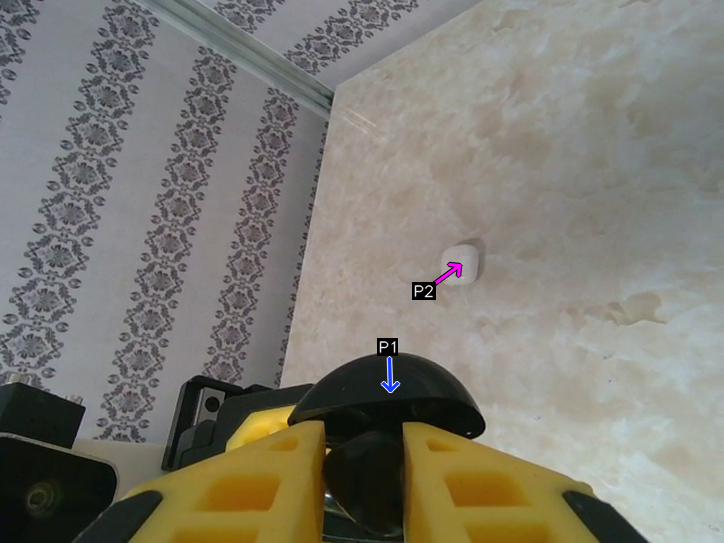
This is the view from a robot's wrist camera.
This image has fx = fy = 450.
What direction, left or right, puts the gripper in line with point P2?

Right, that's it.

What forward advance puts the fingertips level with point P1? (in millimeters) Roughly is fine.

Around 5 mm to go.

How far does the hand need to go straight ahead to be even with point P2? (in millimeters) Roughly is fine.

Something like 378 mm.

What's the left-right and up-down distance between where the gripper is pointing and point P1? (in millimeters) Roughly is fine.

Translate 5 mm right and 10 mm up.

